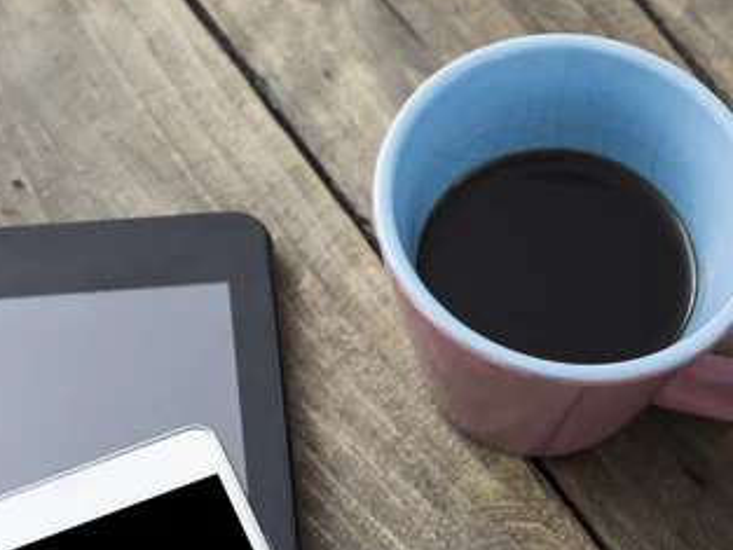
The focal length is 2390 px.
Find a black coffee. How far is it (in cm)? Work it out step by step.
Pixel: (560, 258)
Edges: (425, 228), (694, 286)
Size in the image = sqrt((694 - 425)^2 + (286 - 228)^2) = 275 px
Physical size: about 6.7 cm
Distance from the camera = focal length * physical size / size in the image = 2390 * 6.7 / 275 = 58.2 cm
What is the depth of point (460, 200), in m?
0.587
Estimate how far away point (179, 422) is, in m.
0.618
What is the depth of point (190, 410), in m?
0.619
